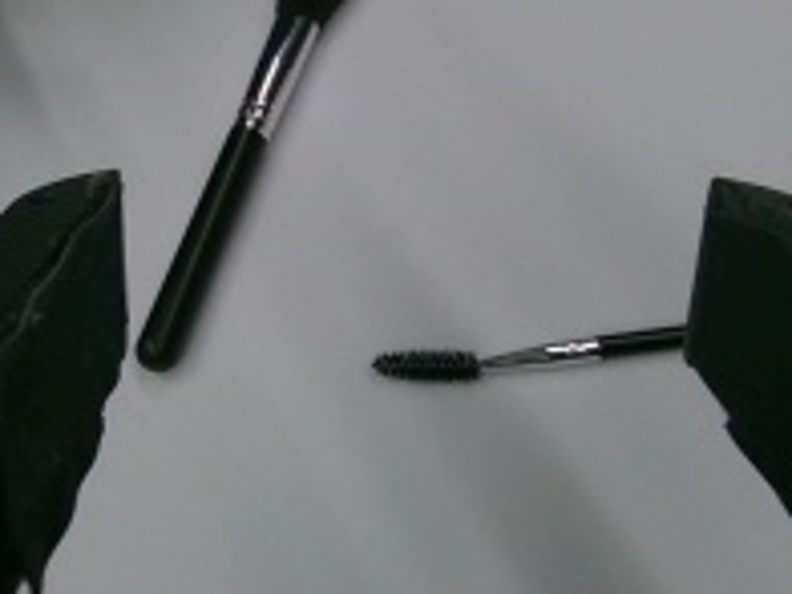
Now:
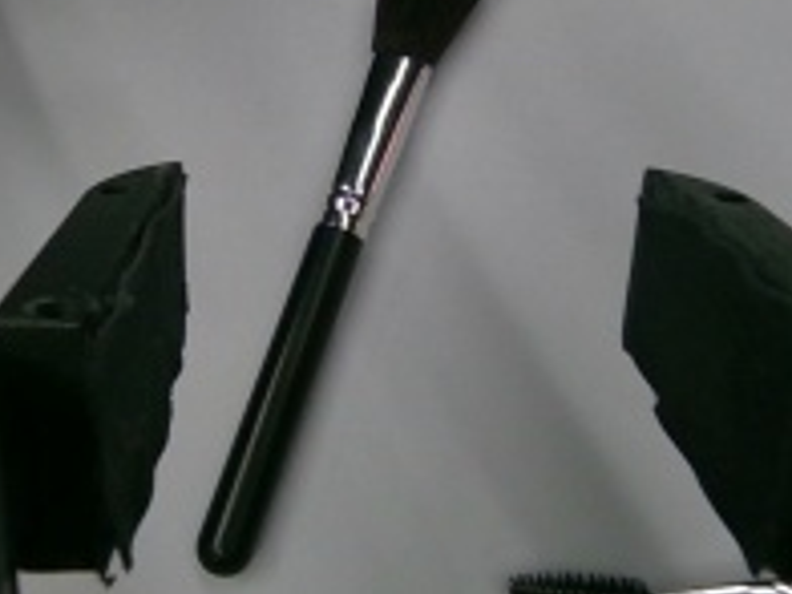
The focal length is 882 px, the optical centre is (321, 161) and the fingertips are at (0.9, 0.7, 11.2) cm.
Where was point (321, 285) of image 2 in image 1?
[231, 167]
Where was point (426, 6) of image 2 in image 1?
out of view
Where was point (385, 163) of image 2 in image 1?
[284, 88]
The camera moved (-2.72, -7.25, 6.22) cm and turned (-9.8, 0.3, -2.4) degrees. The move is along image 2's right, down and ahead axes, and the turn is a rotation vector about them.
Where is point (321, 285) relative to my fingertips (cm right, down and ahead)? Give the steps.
Match in image 1: (231, 167)
Lens distortion: small
Corrected for the turn = (231, 167) rotated by (9.8, -0.3, 2.4) degrees = (228, 11)
Disparity in y = 11 - 285 = -274 px
Pixels from centre = 11 - 161 = -150 px
Depth = (focal length · move down - pixels from centre · move ahead) / disparity = (882 · (-7.25) - (-150) · 6.22) / (-274) = (-6394.5 - (-933)) / (-274) = -5461.5 / (-274) = 19.9 cm
Right of the camera = (x - centre x) · depth / focal length = (321 - 321) · 19.9 / 882 = 0.0 cm
Down from the camera = (y - centre y) · depth / focal length = (285 - 161) · 19.9 / 882 = 2.8 cm
Offset = (right, down, depth) - fingertips = (0.0, 2.8, 19.9) - (0.9, 0.7, 11.2) = (-0.9, 2.1, 8.7) cm
Would closing now pinch that exact spot? no
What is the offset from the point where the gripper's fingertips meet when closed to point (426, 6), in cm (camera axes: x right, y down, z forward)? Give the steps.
Match in image 1: out of view, so can't triangulate
Depth by eye ≈ 22.4 cm
Right of the camera = (x - centre x) · depth / focal length = (426 - 321) · 22.4 / 882 = 2.7 cm
Down from the camera = (y - centre y) · depth / focal length = (6 - 161) · 22.4 / 882 = -3.9 cm
Offset = (right, down, depth) - fingertips = (2.7, -3.9, 22.4) - (0.9, 0.7, 11.2) = (1.8, -4.6, 11.2) cm
Would closing now pinch that exact spot? no
